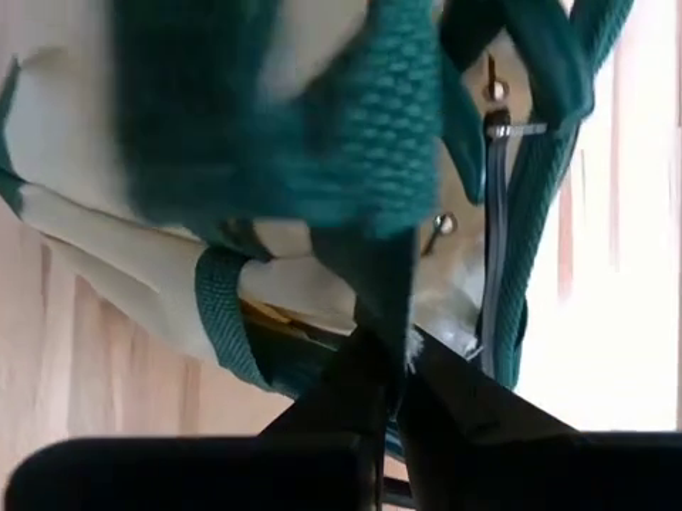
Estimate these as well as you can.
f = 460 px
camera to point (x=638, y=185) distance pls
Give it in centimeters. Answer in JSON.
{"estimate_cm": 32}
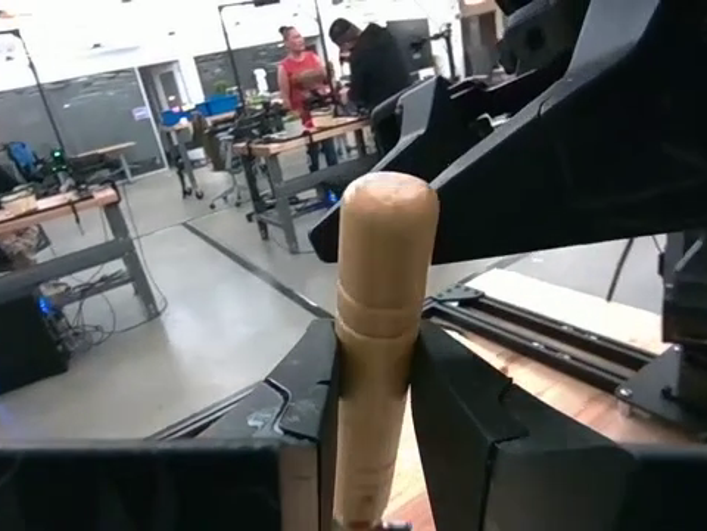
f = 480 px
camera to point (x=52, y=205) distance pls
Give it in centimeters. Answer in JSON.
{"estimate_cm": 255}
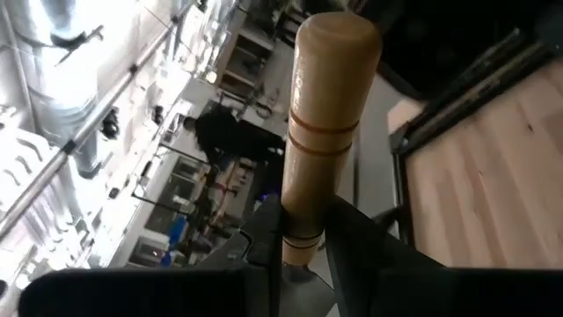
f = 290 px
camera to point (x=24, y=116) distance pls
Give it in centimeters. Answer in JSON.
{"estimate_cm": 242}
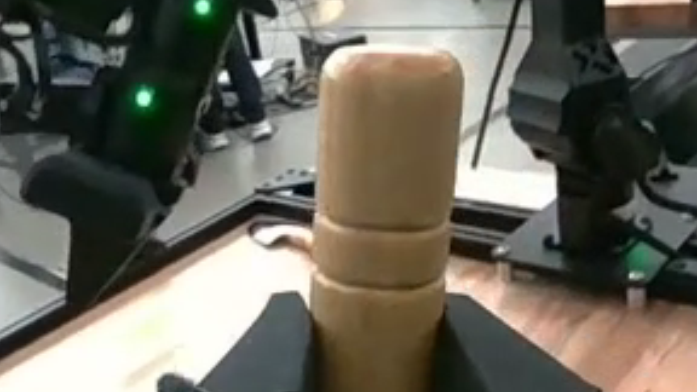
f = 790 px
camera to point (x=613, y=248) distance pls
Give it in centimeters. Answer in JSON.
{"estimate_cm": 61}
